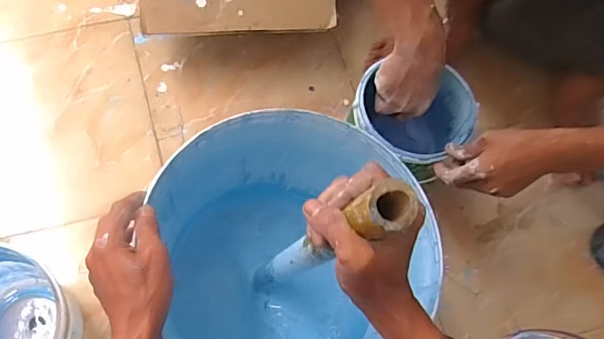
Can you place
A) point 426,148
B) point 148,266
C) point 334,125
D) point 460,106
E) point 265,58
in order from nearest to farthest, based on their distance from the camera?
point 148,266 → point 334,125 → point 460,106 → point 426,148 → point 265,58

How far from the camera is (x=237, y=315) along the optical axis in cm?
64.7

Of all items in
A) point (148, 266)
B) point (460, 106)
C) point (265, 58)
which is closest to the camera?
point (148, 266)

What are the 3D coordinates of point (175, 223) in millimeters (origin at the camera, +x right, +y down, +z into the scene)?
(-163, 70, 580)

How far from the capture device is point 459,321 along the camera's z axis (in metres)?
0.816

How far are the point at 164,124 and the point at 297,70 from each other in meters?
0.293

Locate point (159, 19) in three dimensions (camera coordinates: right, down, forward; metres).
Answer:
(-0.254, -0.262, 0.829)

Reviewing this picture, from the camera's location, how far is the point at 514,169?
2.183 feet

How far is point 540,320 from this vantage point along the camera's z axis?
0.872m

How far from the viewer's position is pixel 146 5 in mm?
827

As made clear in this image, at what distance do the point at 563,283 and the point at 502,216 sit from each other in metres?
0.155

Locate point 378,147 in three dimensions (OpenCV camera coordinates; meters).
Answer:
(0.077, -0.021, 0.525)

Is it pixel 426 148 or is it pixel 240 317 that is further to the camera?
pixel 426 148

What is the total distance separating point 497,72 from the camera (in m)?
1.006

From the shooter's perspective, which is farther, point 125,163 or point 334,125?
point 125,163

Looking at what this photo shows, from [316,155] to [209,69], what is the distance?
447 millimetres

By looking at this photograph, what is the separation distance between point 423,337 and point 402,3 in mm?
463

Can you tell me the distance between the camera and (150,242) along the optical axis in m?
0.398

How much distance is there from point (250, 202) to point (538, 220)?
0.558 m

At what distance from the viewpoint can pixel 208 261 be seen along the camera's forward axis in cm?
65.0

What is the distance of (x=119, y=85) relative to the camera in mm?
886

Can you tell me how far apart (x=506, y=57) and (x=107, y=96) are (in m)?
0.764
